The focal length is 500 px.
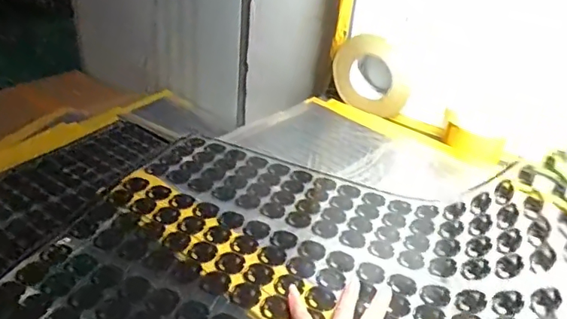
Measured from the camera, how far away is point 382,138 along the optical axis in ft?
2.662

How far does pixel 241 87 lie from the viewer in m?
1.186

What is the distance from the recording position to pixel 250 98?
3.766 feet

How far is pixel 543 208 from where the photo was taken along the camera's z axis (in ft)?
1.622

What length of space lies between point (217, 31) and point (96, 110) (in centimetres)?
42.5

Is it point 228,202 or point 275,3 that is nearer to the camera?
point 228,202

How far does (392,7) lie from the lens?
860 mm

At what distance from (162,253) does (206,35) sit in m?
0.825

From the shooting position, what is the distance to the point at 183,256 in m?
0.526

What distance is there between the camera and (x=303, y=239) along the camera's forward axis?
1.846ft

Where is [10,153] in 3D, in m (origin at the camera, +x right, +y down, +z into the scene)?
(-0.599, -0.012, 1.101)

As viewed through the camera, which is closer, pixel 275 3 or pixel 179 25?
pixel 275 3

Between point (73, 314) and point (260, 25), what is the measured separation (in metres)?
0.757

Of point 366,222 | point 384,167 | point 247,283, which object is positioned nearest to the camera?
point 247,283

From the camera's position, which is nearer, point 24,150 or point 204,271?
point 204,271

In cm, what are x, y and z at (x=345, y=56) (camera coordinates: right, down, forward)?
(10.6, -17.6, 85.9)

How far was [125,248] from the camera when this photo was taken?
1.771 ft

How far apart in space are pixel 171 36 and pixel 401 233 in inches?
35.26

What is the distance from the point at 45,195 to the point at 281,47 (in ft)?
1.811

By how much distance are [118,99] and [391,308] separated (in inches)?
46.65

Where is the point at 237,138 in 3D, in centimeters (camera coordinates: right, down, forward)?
(-6.9, -3.1, 74.9)

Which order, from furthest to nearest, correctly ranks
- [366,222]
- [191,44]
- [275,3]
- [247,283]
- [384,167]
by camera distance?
[191,44] → [275,3] → [384,167] → [366,222] → [247,283]

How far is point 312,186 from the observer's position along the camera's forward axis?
2.160 ft
